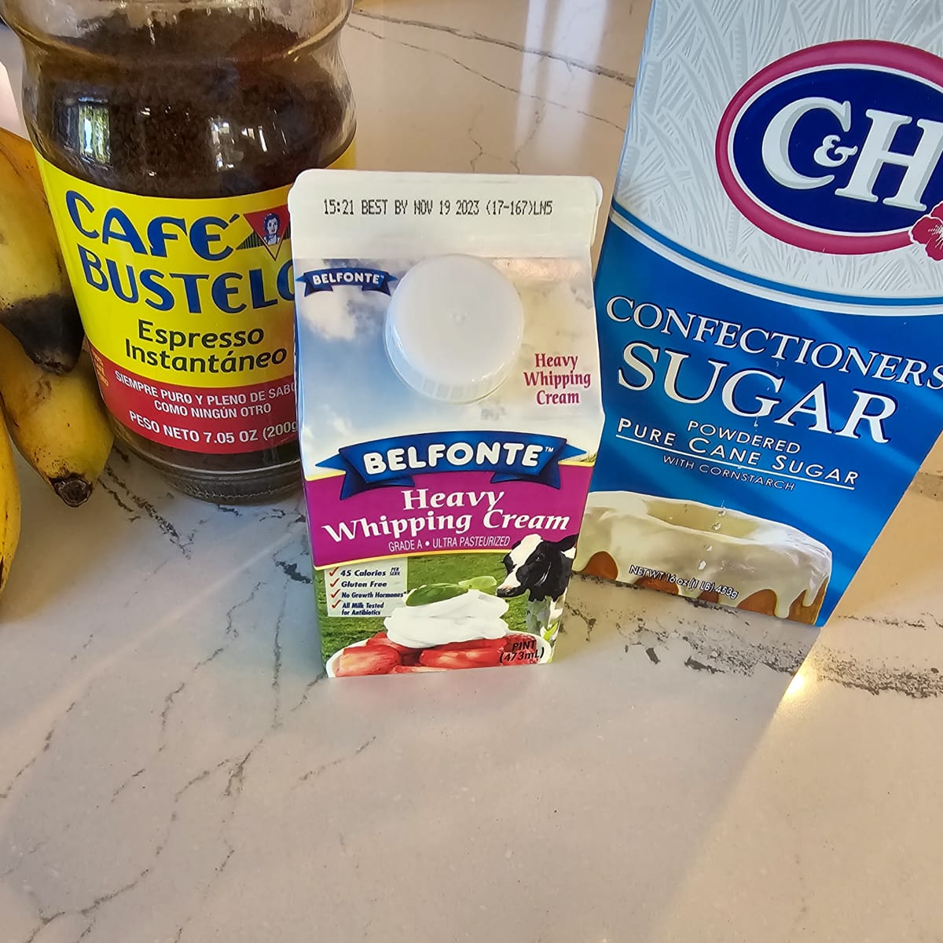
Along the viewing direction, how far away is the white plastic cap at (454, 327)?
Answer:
13.6 inches.
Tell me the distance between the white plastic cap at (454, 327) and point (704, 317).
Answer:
2.7 inches.
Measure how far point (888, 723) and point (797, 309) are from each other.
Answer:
5.2 inches.
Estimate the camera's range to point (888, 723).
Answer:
16.4 inches.
